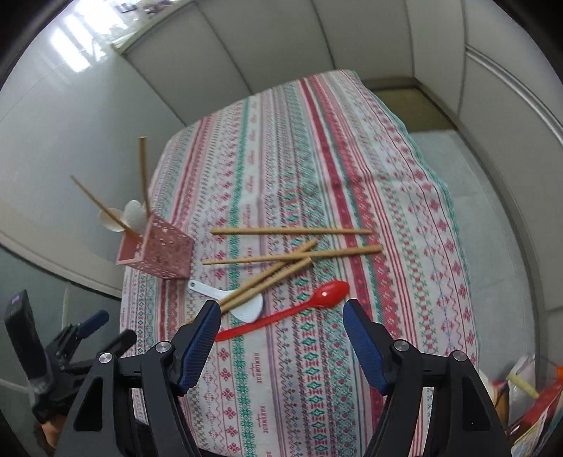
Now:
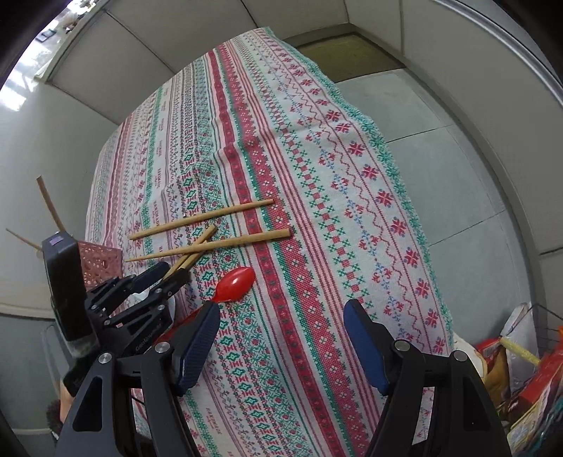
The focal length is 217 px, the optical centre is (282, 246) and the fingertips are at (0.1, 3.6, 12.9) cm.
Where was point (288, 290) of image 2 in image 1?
[375, 303]
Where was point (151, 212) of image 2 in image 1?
[241, 213]
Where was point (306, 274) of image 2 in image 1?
[390, 292]
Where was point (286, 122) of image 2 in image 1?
[384, 171]
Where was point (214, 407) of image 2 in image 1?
[270, 405]
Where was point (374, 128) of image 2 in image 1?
[448, 191]
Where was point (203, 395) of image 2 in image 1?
[262, 393]
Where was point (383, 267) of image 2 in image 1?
[444, 295]
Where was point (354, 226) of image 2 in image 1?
[428, 262]
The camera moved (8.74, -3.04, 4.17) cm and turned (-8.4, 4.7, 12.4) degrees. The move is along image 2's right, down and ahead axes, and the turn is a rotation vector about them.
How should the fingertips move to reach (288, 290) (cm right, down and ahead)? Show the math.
In image 1: (375, 303)
Lens distortion: too large to triangulate
Depth by eye ~ 19.4 cm
Right of the camera = (x - centre x) * depth / focal length = (288 - 282) * 19.4 / 217 = 0.5 cm
Down from the camera = (y - centre y) * depth / focal length = (290 - 246) * 19.4 / 217 = 3.9 cm
From the fingertips = (right, down, depth) - fingertips = (0.5, 3.9, 19.4) - (0.1, 3.6, 12.9) = (0.4, 0.3, 6.5) cm
Would closing now pinch that exact spot? no
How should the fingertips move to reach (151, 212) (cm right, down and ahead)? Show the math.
In image 1: (241, 213)
Lens distortion: too large to triangulate
Depth by eye ~ 27.3 cm
Right of the camera ~ -19.2 cm
Down from the camera ~ -5.0 cm
From the fingertips = (right, down, depth) - fingertips = (-19.2, -5.0, 27.3) - (0.1, 3.6, 12.9) = (-19.3, -8.6, 14.4) cm
Would closing now pinch that exact spot? no
